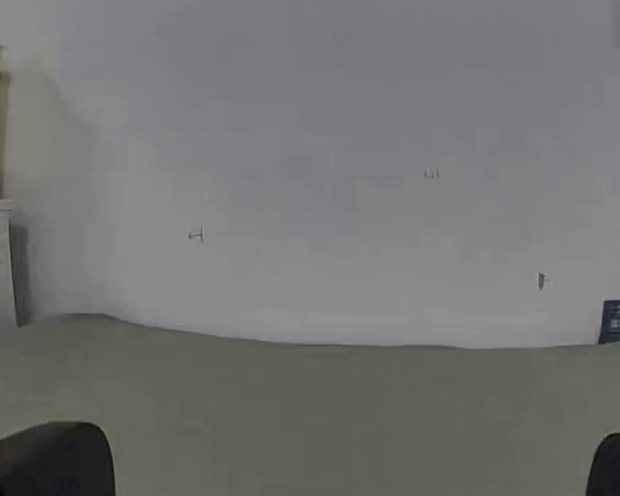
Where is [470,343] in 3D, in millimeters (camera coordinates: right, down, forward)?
(441, 271, 1168)

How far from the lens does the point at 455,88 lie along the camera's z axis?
3.586ft

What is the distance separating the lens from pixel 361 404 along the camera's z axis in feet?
2.657

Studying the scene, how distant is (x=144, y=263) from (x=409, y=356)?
30.70 inches

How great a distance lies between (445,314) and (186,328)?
735 mm

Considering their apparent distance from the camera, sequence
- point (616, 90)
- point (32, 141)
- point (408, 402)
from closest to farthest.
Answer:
1. point (408, 402)
2. point (616, 90)
3. point (32, 141)

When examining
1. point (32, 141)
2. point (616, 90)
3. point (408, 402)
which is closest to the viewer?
point (408, 402)

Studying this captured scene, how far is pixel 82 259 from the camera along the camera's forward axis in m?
1.279

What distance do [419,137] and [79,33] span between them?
1.101 metres

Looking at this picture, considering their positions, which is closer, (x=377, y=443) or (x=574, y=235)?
(x=377, y=443)

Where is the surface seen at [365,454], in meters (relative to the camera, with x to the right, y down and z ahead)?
(0.079, 0.320, 0.640)

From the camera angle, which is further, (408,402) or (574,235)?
(574,235)

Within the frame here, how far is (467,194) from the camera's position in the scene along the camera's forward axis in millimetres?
1123

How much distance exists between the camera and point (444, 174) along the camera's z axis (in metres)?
1.125

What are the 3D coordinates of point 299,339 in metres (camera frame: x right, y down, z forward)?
(-0.030, 0.252, 1.220)

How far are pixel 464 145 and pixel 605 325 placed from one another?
0.690 metres

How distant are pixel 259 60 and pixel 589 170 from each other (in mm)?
975

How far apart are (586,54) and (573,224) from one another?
1.643 feet

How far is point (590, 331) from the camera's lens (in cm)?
112.3

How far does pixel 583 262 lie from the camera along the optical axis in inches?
43.49

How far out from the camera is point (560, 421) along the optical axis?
69.3 centimetres

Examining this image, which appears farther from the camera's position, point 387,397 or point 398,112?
point 398,112

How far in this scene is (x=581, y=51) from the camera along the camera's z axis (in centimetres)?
103.0
